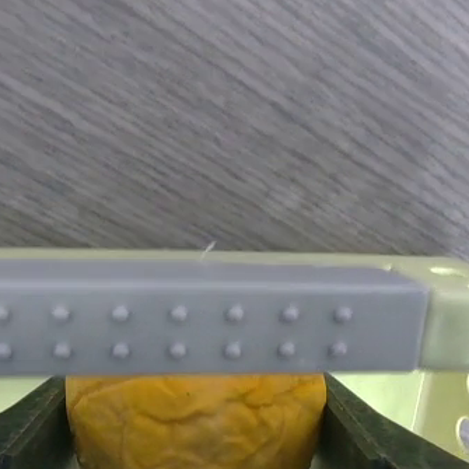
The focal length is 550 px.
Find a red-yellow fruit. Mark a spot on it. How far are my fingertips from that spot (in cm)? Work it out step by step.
Where the fingertips would meet: at (192, 378), depth ≈ 14.9 cm
Red-yellow fruit: at (195, 461), depth ≈ 10.1 cm
Forward = object depth - fingertip depth = 10.1 - 14.9 = -4.8 cm
Right of the fingertips ≈ 0.1 cm
Down from the fingertips ≈ 1.0 cm
Straight-line distance = √(forward² + right² + down²) = √((-4.8)² + 0.1² + 1.0²) = 4.9 cm
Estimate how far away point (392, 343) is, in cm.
6.4
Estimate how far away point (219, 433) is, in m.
0.101
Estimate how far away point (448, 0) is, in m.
0.129
